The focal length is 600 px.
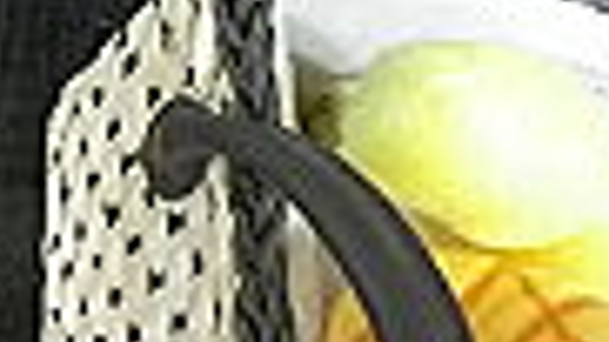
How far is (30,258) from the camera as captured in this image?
430 millimetres

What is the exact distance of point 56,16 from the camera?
1.450 ft

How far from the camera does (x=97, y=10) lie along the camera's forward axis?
460 millimetres

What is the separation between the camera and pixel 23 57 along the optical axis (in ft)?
1.41

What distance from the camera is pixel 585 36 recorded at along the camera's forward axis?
1.121ft

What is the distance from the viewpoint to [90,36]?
17.98 inches

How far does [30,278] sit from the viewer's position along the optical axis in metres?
0.43
